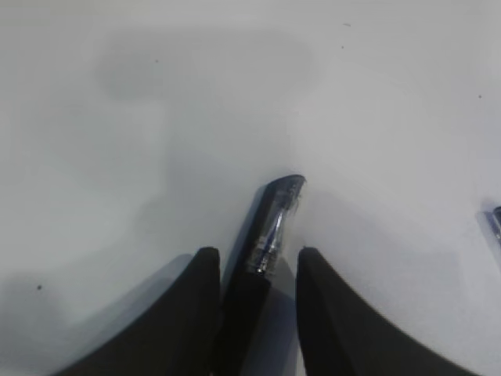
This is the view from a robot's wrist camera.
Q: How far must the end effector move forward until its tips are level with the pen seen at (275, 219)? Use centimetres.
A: 1.3 cm more.
